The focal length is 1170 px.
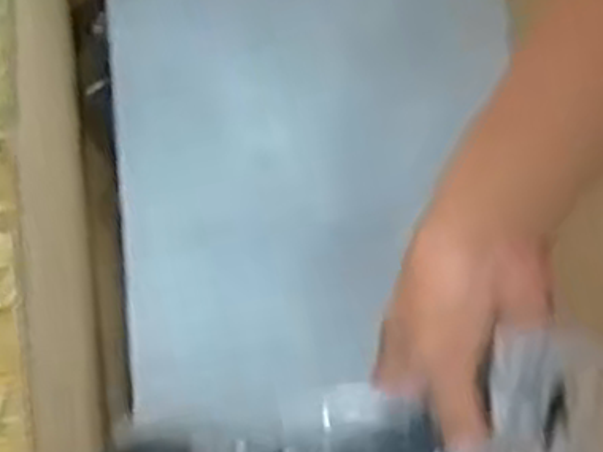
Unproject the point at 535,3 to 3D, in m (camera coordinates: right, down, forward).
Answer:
(0.102, -0.097, 0.545)

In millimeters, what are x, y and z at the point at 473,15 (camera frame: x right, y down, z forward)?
(114, -140, 820)

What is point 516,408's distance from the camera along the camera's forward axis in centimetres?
58.8

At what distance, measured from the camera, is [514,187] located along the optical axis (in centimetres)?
58.3

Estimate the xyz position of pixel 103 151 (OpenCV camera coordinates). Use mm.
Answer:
(-150, -57, 885)

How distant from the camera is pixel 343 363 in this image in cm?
78.9

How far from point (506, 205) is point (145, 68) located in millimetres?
320

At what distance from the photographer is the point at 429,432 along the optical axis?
2.030 ft

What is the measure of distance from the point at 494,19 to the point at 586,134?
266 millimetres

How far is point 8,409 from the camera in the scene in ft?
2.143

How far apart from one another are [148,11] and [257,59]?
0.277 feet

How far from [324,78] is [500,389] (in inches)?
11.66

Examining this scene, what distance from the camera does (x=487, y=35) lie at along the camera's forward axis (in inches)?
32.07

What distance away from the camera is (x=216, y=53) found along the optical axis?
2.685 feet

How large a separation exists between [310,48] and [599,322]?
0.291 meters

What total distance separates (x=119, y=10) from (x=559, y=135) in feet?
1.215

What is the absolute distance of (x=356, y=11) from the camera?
2.728 feet

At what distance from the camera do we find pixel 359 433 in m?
0.615
